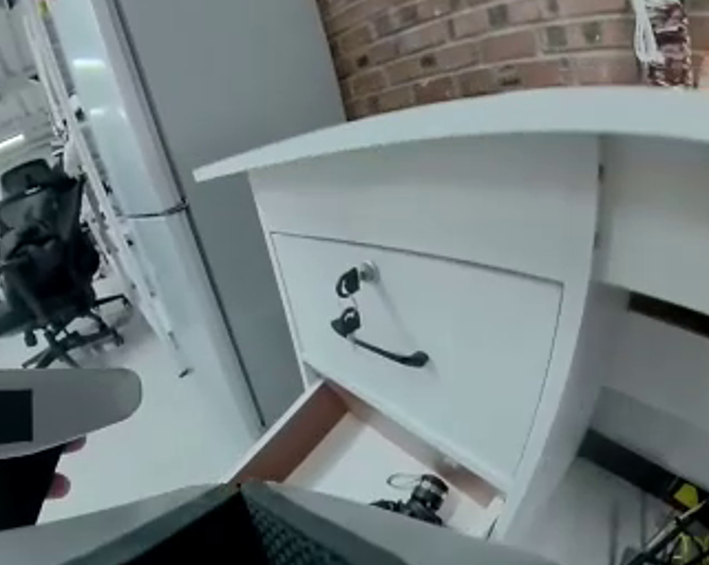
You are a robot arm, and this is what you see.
> Estimate how far from the lens the drawer @ 341,440 is.
19.7 in
> Camera-to-umbrella @ 422,499 range?
14.5 in
> what depth is point 34,329 at
41.8 in
